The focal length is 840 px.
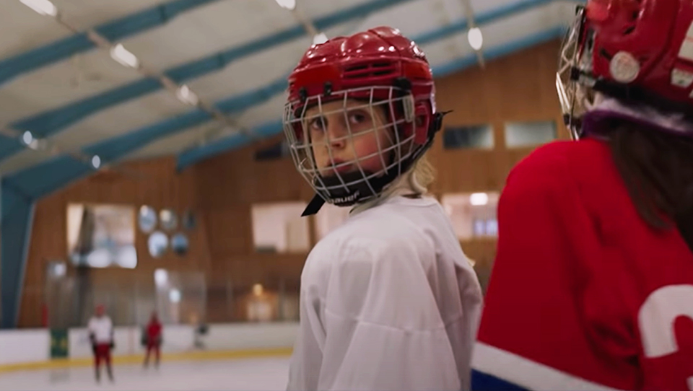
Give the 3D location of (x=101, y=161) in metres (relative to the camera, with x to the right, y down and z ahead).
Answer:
(-5.08, -0.70, 17.31)

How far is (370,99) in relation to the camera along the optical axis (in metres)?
1.46

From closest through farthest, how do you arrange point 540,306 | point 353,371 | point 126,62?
point 540,306
point 353,371
point 126,62

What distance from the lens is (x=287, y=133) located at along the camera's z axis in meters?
1.59

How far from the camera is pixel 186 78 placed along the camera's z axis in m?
14.5

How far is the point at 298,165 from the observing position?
1.61 meters

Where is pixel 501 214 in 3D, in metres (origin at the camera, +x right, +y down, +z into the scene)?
(0.21, 0.03, 1.12)

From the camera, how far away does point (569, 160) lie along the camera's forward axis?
112 centimetres

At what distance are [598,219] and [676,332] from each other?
0.17 meters

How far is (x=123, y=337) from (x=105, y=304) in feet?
3.61

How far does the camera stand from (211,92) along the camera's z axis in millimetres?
16016

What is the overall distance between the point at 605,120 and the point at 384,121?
1.41 feet

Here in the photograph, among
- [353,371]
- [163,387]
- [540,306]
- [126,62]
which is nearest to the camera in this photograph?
[540,306]

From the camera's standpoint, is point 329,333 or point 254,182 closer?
point 329,333

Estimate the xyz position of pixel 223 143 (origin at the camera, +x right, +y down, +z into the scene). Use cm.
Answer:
(-290, -123, 1970)

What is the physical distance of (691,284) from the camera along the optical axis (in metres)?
1.06

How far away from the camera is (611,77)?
3.83 feet

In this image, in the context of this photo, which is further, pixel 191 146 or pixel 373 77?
pixel 191 146

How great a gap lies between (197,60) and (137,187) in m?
5.28

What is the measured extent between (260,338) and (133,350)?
7.72 feet

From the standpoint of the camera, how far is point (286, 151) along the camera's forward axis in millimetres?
19375

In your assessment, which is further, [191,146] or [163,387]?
[191,146]

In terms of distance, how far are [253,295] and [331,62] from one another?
16.6 metres
